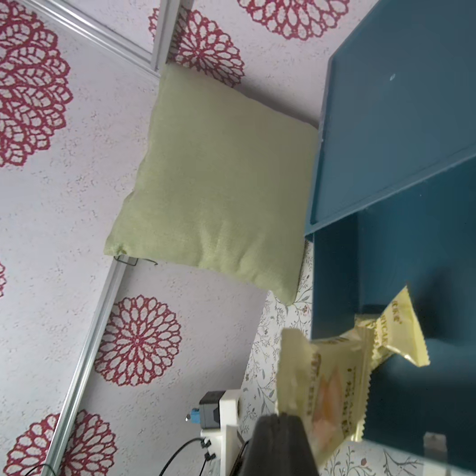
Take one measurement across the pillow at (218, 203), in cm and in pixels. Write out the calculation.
Actual span ≈ 36.0 cm
Endpoints: (201, 267), (247, 98)
Span in pixels = √((247 - 201)² + (267 - 98)²) = 175 px
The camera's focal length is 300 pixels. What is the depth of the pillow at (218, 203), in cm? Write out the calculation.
Distance = focal length · actual span / span in pixels = 300 · 36.0 / 175 = 61.7 cm
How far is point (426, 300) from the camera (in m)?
0.23
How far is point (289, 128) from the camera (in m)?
0.70
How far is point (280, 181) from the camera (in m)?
0.65
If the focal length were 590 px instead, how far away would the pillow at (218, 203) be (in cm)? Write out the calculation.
Distance = focal length · actual span / span in pixels = 590 · 36.0 / 175 = 121.4 cm
